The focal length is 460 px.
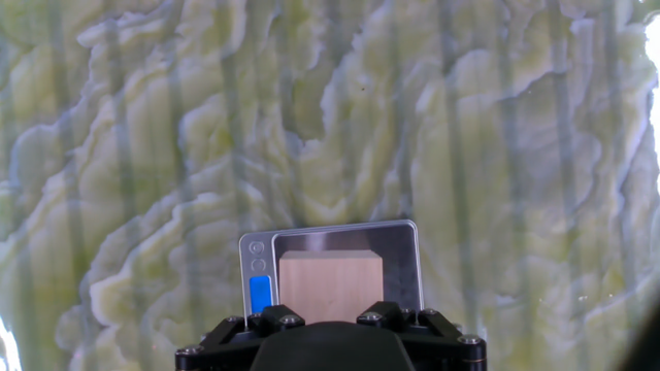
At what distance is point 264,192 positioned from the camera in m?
0.34

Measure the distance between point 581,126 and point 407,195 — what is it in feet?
0.45

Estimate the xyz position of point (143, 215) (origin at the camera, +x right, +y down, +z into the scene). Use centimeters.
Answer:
(-13.8, 1.7, 33.9)

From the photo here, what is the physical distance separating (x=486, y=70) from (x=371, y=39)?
87 mm

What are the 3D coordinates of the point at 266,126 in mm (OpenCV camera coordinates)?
(-49, -48, 340)

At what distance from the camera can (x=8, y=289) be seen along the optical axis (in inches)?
13.31

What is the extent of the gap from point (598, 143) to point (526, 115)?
0.06 metres

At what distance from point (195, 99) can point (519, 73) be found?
9.34 inches

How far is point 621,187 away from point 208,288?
1.030ft

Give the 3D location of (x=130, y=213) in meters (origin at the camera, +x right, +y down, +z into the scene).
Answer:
(-0.148, 0.016, 0.339)

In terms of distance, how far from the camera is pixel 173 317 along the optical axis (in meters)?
0.34

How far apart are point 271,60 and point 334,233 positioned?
0.13 m

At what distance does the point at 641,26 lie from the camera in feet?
1.13

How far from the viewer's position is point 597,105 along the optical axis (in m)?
0.34

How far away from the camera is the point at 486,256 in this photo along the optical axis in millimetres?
345

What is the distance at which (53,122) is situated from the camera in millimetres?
337

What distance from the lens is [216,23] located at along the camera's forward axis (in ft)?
1.10

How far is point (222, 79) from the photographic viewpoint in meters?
0.34
